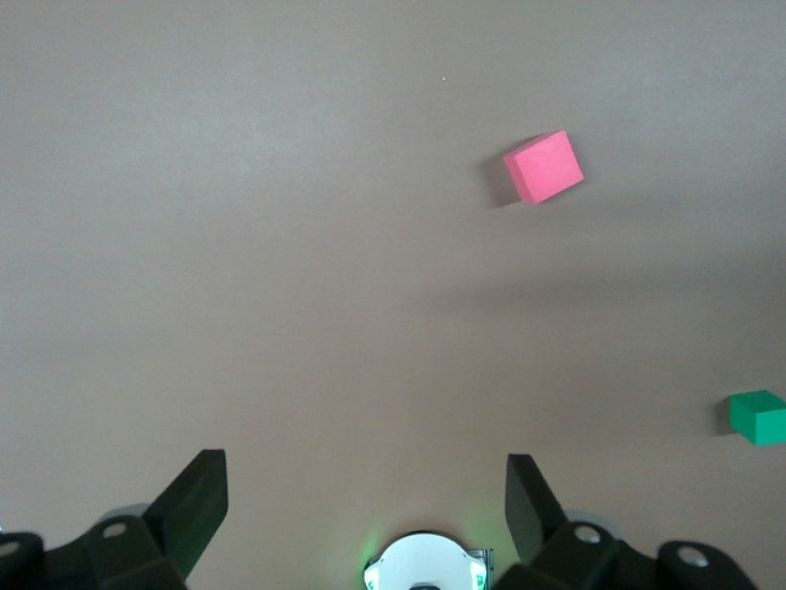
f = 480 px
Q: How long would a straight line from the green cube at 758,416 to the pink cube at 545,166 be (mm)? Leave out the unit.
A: 434
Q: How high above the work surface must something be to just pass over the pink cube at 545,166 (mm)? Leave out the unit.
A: 59
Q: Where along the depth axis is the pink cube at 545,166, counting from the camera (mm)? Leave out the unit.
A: 520
